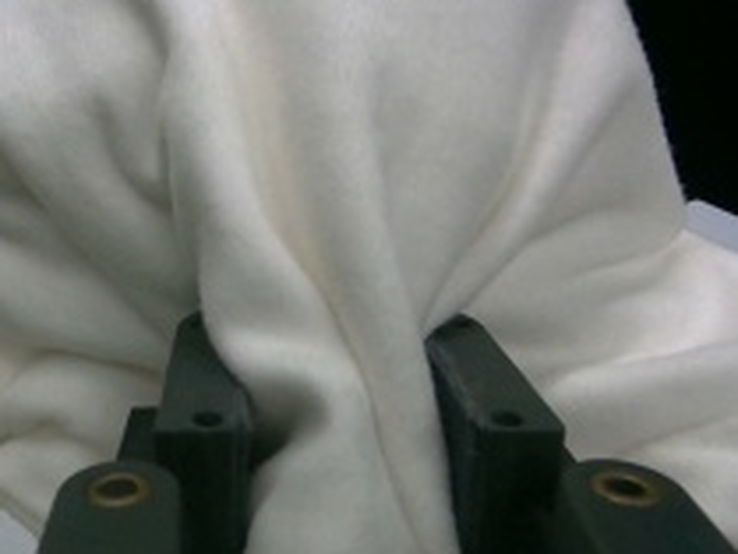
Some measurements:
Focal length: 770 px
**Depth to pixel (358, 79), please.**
Approx. 3.5 in.

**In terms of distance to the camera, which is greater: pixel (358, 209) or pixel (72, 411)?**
Pixel (72, 411).

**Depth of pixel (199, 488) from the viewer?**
Approx. 2.9 in.

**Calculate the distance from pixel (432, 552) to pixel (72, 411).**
Approx. 2.2 in.

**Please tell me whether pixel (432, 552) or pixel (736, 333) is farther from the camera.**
Pixel (736, 333).

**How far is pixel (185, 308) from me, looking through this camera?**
Approx. 3.8 in.

